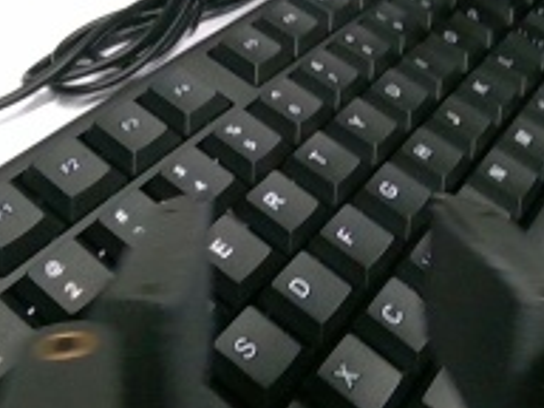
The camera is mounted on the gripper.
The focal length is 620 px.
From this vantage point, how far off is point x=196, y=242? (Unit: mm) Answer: 86 mm or so.
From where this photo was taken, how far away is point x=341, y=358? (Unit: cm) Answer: About 12.5 cm from the camera.
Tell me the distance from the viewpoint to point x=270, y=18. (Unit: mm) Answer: About 187 mm from the camera.
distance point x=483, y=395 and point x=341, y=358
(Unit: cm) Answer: 4.6 cm or so.
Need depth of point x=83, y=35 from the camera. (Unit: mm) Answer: It's 195 mm away.
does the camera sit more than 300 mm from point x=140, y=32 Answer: No.
